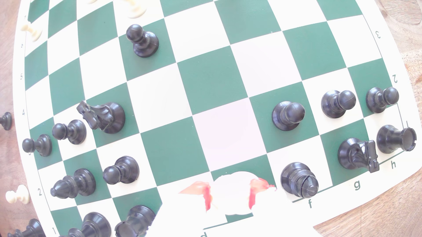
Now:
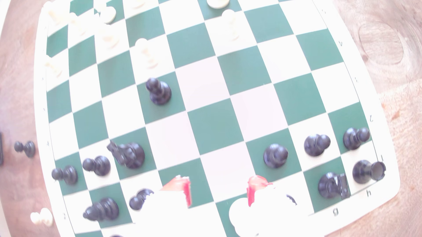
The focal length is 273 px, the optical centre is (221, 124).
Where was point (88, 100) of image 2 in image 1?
[65, 60]
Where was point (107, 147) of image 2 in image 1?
[77, 108]
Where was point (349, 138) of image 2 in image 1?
[374, 98]
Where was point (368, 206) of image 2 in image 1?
[393, 182]
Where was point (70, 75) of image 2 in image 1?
[49, 36]
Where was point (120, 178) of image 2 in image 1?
[98, 145]
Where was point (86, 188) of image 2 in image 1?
[60, 159]
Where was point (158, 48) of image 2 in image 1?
out of view
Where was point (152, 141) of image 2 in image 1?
[134, 100]
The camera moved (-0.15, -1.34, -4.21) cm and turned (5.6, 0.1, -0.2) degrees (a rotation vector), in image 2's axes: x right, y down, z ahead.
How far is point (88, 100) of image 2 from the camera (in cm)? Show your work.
Same point in image 1: (65, 60)
Lens distortion: too large to triangulate
Estimated depth ≈ 22.3 cm
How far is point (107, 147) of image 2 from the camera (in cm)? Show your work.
Same point in image 1: (77, 108)
Lens distortion: too large to triangulate
Estimated depth ≈ 17.8 cm
